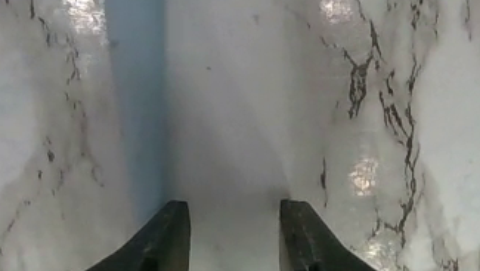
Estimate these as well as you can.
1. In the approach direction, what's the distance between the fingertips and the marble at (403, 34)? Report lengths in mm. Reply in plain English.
The forward offset of the marble at (403, 34) from the gripper's fingertips along the approach axis is 34 mm.
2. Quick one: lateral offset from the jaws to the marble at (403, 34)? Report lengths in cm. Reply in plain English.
The horizontal offset in the image from the tool tip to the marble at (403, 34) is 4.4 cm to the right.
